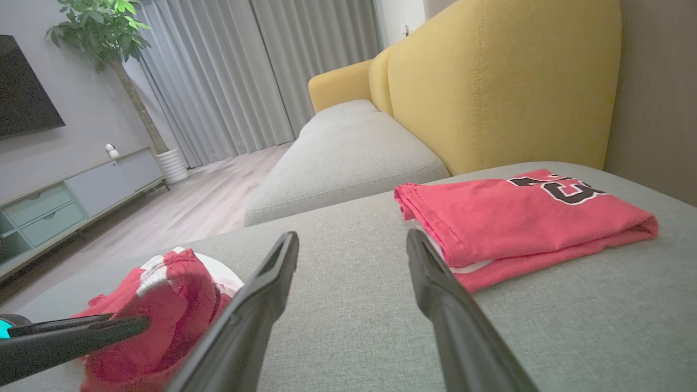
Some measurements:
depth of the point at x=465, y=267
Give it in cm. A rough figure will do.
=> About 24 centimetres from the camera.
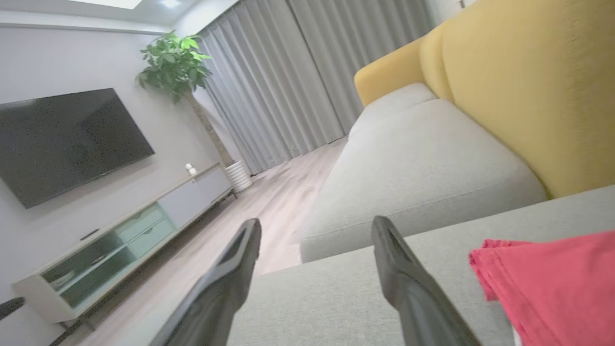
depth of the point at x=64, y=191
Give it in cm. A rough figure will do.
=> About 204 centimetres from the camera.
